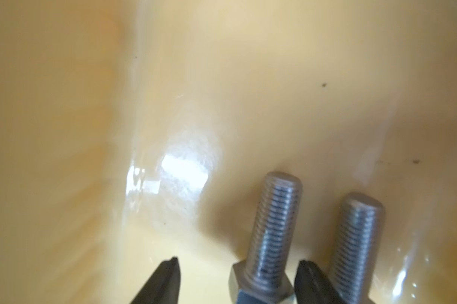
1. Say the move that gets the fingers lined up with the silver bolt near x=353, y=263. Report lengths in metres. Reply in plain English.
The horizontal and vertical correction to target the silver bolt near x=353, y=263 is 0.045 m right and 0.001 m up.
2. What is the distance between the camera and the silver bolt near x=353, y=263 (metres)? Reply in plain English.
The depth of the silver bolt near x=353, y=263 is 0.097 m.
